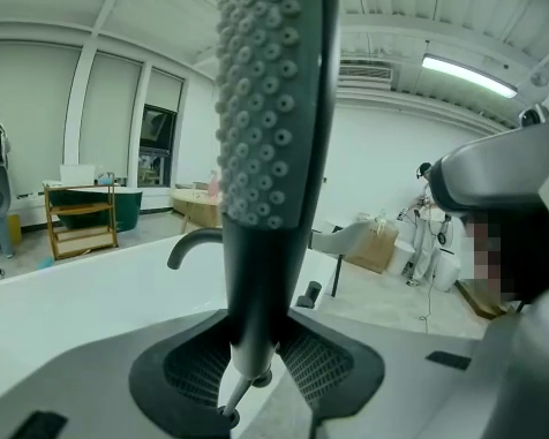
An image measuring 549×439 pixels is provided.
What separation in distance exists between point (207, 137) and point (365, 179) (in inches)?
120.20

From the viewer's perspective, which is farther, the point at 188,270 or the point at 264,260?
the point at 188,270

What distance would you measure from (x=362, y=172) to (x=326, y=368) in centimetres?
326.9

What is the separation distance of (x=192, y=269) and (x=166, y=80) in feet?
10.953

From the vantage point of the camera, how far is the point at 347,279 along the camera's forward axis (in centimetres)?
190.0

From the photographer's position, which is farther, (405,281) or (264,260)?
(405,281)

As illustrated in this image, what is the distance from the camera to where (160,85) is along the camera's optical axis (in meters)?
2.183

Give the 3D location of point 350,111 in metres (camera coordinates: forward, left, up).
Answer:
(2.751, -1.359, 1.895)

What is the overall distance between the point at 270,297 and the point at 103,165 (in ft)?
10.150

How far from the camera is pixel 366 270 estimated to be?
2242 mm

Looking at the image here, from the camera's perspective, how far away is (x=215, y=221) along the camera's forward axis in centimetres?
244.0

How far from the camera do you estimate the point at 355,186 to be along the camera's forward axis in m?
2.929

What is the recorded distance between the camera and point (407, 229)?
243.6 cm

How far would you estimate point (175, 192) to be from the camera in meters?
1.100

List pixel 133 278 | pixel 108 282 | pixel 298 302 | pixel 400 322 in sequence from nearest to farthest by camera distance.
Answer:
pixel 298 302, pixel 108 282, pixel 133 278, pixel 400 322

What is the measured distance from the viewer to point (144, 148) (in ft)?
7.663

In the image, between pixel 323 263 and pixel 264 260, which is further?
pixel 323 263

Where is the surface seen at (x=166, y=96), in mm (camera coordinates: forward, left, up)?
(2348, 1795, 2200)

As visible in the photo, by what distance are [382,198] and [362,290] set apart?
1.744 metres

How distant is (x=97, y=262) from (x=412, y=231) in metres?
3.430

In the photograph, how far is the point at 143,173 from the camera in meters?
2.450

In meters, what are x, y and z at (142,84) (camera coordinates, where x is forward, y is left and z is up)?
(1.818, 1.897, 2.095)

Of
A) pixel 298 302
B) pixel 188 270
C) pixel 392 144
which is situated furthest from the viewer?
pixel 392 144
